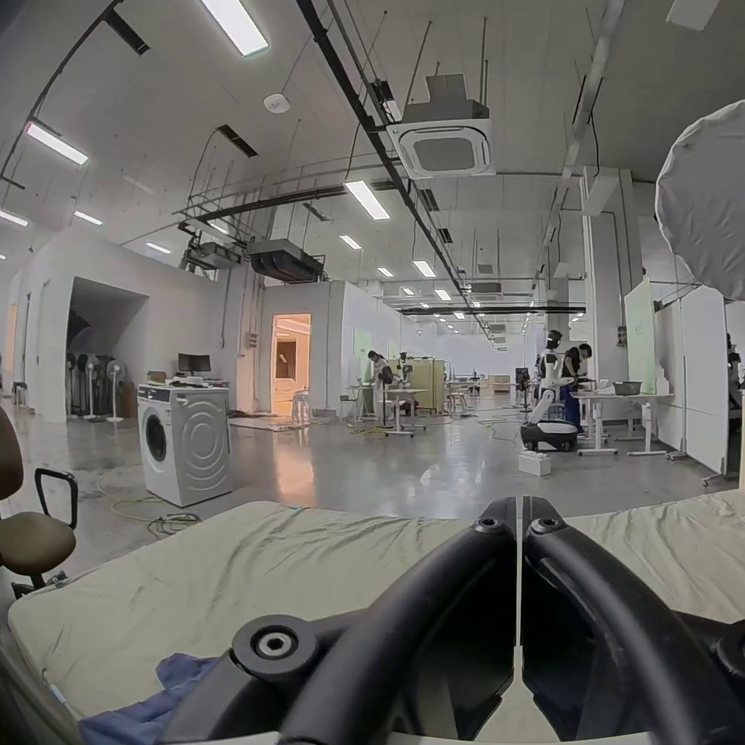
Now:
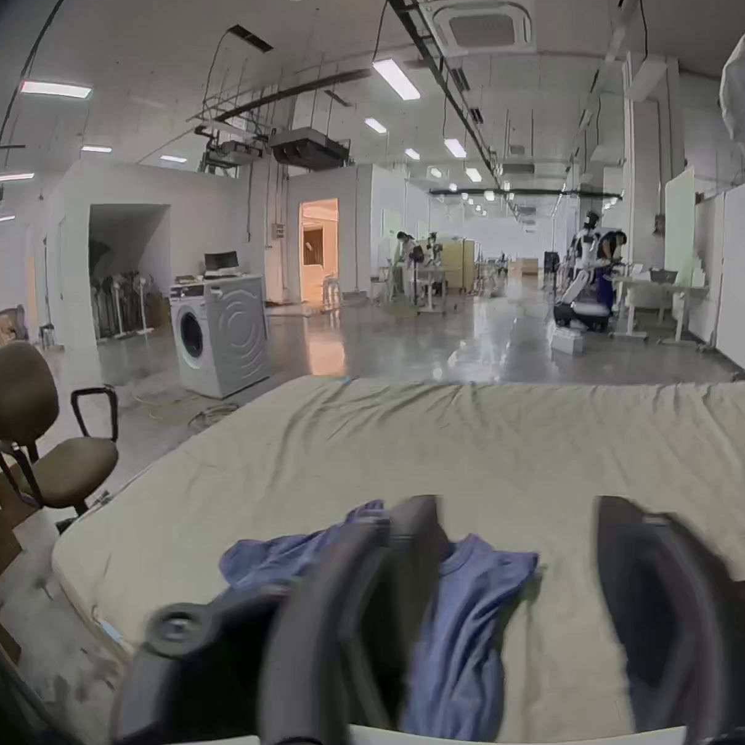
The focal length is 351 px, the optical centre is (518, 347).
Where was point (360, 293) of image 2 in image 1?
[329, 411]
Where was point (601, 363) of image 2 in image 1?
[569, 483]
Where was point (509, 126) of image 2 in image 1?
[476, 245]
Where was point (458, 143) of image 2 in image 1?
[427, 264]
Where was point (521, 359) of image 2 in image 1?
[492, 483]
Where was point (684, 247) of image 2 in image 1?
[646, 357]
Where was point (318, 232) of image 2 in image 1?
[292, 344]
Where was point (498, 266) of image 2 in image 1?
[469, 385]
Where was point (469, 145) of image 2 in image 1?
[438, 265]
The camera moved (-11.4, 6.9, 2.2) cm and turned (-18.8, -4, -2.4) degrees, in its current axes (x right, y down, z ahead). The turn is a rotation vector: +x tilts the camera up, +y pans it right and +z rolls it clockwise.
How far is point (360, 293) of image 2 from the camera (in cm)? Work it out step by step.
In image 1: (329, 411)
Lens distortion: too large to triangulate
Estimated depth ≈ 675.1 cm
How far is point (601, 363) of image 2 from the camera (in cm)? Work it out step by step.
In image 1: (569, 483)
Lens distortion: too large to triangulate
Estimated depth ≈ 314.6 cm
